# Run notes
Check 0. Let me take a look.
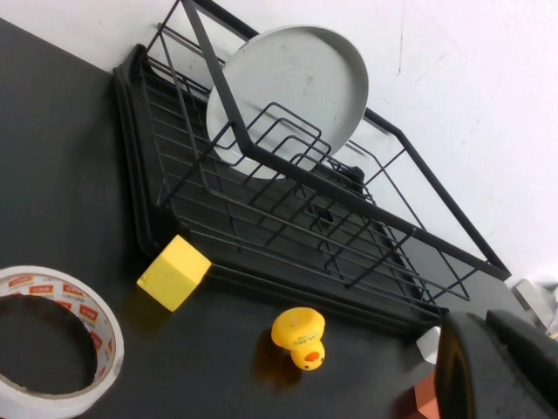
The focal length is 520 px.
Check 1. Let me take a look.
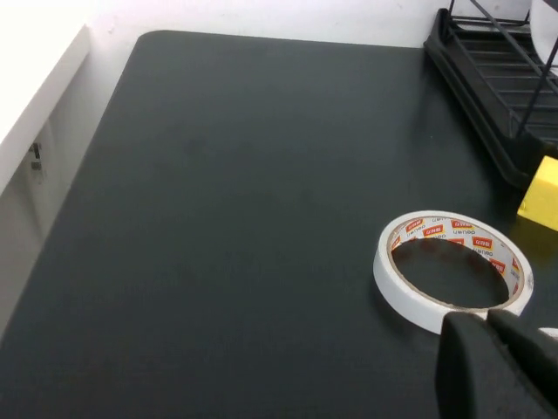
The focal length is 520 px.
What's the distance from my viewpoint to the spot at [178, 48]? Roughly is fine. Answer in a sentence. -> The distance between the camera and the spot at [178, 48] comes out to 0.60 m.
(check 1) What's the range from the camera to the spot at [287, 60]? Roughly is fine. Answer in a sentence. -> The camera is separated from the spot at [287, 60] by 0.59 m.
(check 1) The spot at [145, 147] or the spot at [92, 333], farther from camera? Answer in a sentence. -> Between the spot at [145, 147] and the spot at [92, 333], the one lying at greater depth is the spot at [145, 147].
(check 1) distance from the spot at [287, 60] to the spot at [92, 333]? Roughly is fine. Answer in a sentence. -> Measured in 3D, the distance from the spot at [287, 60] to the spot at [92, 333] is 0.40 m.
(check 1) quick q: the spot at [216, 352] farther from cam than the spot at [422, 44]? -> nope
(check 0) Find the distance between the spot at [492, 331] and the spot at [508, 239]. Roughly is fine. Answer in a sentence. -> As the crow flies, the spot at [492, 331] to the spot at [508, 239] is 1.24 m.
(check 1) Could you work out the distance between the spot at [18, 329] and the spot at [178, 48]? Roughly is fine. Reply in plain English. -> Straight-line distance, the spot at [18, 329] to the spot at [178, 48]: 0.40 m.
